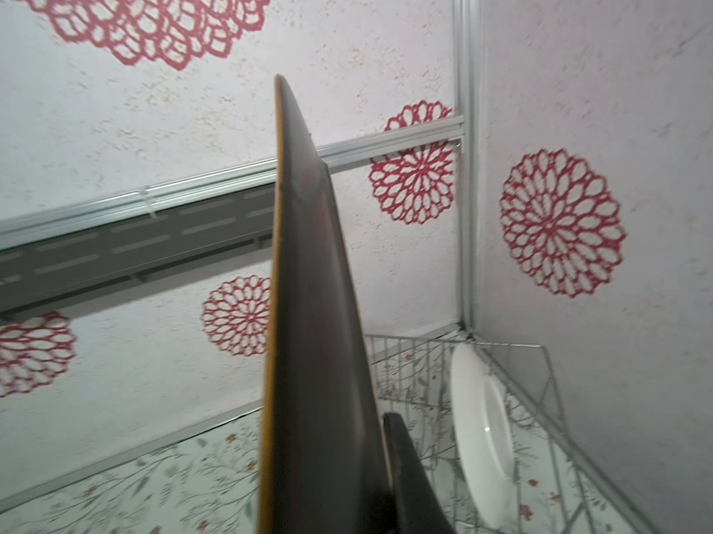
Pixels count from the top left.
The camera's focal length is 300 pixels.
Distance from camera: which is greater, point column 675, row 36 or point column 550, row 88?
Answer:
point column 550, row 88
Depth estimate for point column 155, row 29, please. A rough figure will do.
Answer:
about 373 mm
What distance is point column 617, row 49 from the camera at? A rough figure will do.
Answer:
about 294 mm
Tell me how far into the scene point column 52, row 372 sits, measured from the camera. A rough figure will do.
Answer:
about 515 mm
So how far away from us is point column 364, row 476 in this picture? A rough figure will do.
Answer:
about 68 mm
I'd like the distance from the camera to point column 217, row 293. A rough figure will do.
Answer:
about 545 mm
